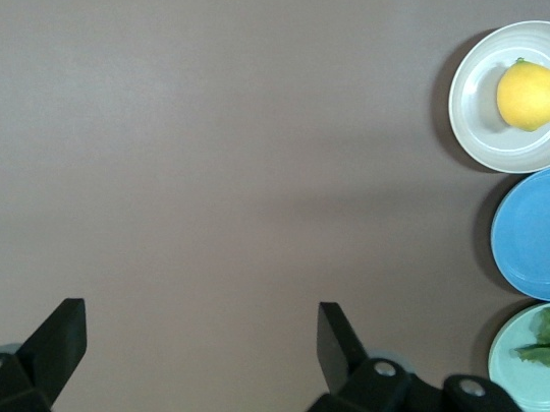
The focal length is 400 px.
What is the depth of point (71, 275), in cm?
58.9
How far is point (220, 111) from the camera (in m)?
0.549
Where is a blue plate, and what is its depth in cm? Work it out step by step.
Location: (521, 221)
Opposite edges: (520, 183), (520, 290)
Size in pixels = 290 - 183 = 107 px
True size ≈ 15.6 cm
Distance from the camera = focal length · true size / size in pixels = 400 · 15.6 / 107 = 58.3 cm
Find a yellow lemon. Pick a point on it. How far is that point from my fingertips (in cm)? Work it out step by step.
Where the fingertips would meet: pixel (202, 321), depth ≈ 16.4 cm
Yellow lemon: pixel (524, 85), depth ≈ 48.2 cm
Forward = object depth - fingertip depth = 48.2 - 16.4 = 31.8 cm
Right of the fingertips ≈ 37.6 cm
Down from the fingertips ≈ -16.9 cm
Distance = √(forward² + right² + down²) = √(31.8² + 37.6² + (-16.9)²) = 52.1 cm
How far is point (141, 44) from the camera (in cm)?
53.9
